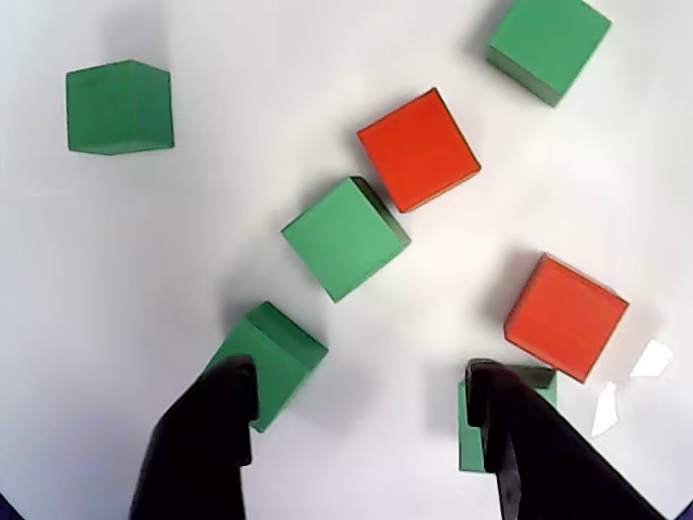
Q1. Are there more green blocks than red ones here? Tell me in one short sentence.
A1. Yes, the green blocks outnumber the red ones.

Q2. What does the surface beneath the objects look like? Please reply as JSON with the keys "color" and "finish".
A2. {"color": "white", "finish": "smooth"}

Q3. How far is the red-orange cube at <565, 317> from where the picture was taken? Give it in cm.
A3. Looks like 14.5cm.

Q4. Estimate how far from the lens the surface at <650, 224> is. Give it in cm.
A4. That's 15.6cm.

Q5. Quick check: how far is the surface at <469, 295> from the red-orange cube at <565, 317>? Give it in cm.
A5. That's roughly 2.9cm.

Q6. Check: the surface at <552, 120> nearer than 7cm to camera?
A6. no

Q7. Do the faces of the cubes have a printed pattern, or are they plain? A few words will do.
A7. Plain, solid color

